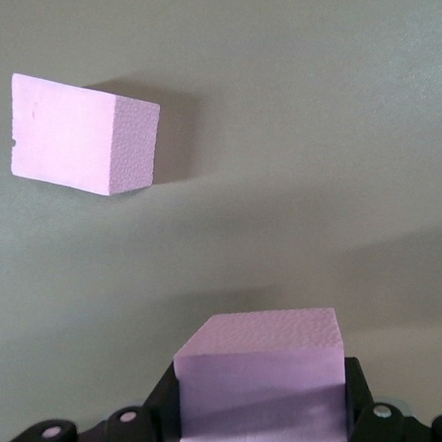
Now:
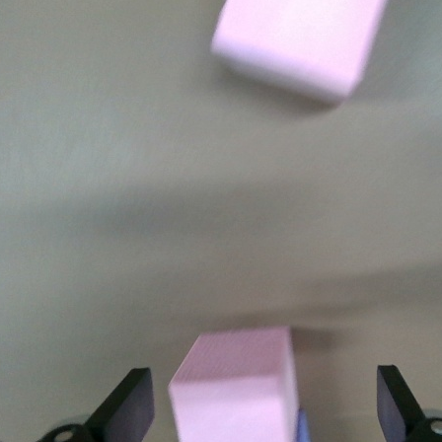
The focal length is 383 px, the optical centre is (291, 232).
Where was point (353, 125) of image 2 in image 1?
[165, 198]
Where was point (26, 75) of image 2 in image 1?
out of view
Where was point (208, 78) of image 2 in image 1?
hidden
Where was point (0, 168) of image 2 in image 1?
out of view
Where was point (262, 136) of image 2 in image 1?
[100, 212]
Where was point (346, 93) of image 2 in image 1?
[109, 194]
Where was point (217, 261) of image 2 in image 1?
[87, 308]
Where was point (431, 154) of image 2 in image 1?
[227, 213]
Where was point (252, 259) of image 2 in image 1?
[112, 305]
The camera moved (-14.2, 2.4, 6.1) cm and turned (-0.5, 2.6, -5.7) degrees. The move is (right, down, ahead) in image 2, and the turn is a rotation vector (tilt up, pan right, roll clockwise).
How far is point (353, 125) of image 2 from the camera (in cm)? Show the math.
Same point in image 1: (165, 198)
Lens distortion: small
With the camera's turn undone = (165, 198) rotated by (0.5, -2.6, 5.7) degrees = (150, 181)
Shift in x = 150 - 353 = -203 px
Pixels from centre = 150 - 291 = -141 px
Depth = (focal length * move right - pixels from centre * move ahead) / shift = (383 * (-14.2) - (-141) * 6.1) / (-203) = (-5438.6 - (-860.1)) / (-203) = -4578.5 / (-203) = 22.6 cm
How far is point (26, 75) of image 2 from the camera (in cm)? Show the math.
Same point in image 1: out of view, so can't triangulate
Depth ≈ 22.9 cm
